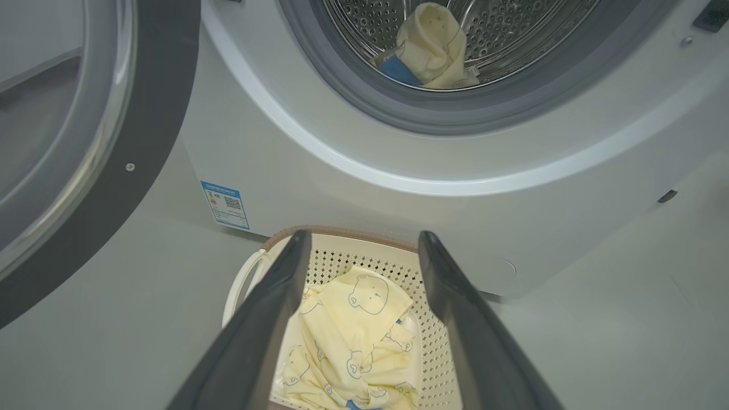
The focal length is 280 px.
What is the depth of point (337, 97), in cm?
30.0
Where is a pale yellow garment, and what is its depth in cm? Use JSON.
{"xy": [350, 360], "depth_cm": 37.1}
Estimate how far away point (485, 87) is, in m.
0.315
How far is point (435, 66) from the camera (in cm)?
34.1
